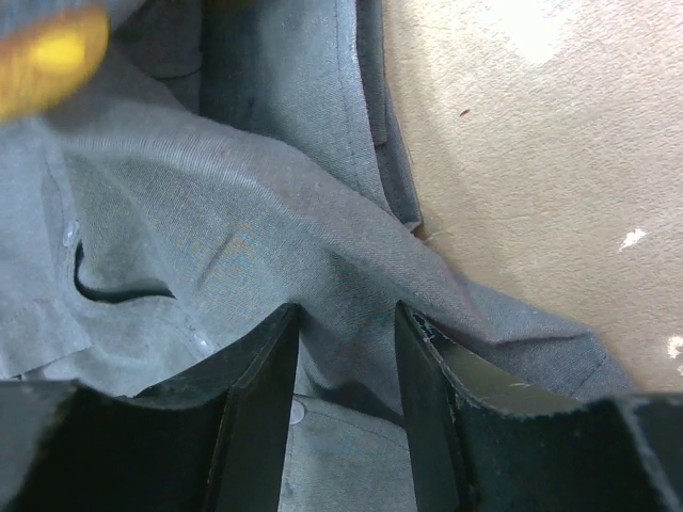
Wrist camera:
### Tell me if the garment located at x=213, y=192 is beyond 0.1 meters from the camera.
Yep

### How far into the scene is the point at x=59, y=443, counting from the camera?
Around 0.033 meters

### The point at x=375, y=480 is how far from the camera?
Around 0.157 meters

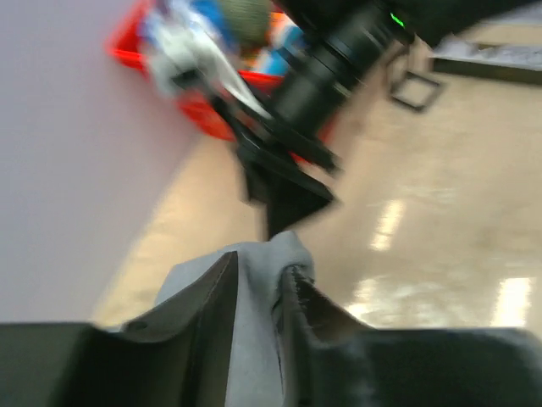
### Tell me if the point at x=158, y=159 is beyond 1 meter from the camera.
Nope

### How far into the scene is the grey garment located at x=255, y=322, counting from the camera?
Around 0.146 meters

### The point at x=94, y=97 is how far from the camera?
Around 0.475 meters

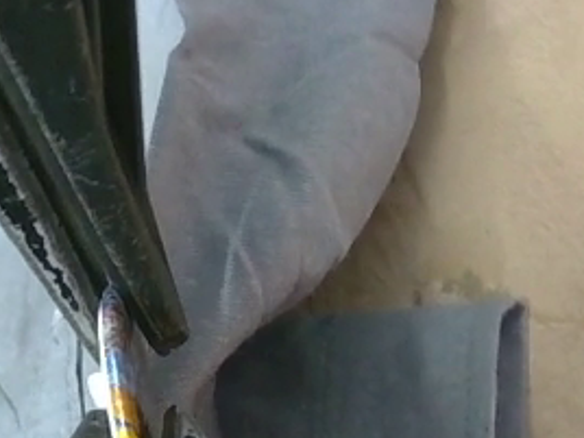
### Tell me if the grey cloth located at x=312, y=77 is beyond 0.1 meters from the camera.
Yep

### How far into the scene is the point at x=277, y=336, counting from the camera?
Around 0.246 meters

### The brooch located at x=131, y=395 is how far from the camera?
Around 0.121 meters

